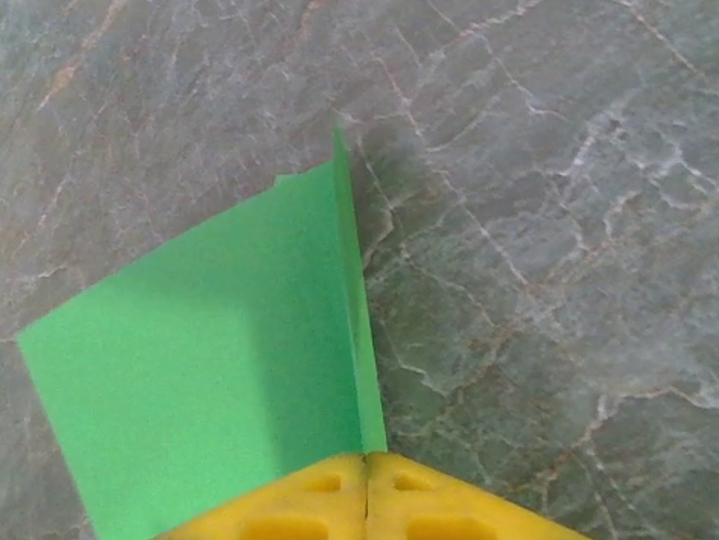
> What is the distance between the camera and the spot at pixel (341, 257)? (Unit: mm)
132 millimetres
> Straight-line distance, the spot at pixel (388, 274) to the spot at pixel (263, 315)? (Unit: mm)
31 millimetres
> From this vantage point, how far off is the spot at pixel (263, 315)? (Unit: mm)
139 millimetres
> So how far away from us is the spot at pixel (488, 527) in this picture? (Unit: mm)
70 millimetres
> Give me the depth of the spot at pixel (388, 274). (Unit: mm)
130 millimetres
